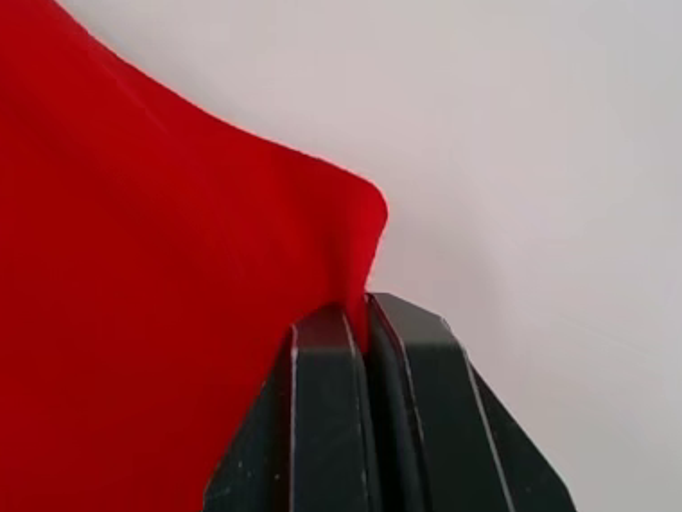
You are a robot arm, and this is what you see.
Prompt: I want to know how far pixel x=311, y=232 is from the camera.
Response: 4.5in

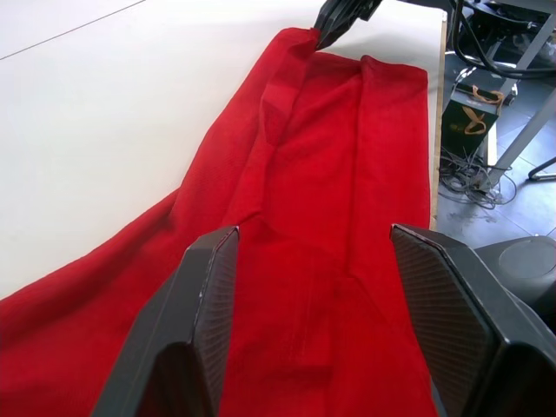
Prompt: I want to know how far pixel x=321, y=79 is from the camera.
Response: 11.6in

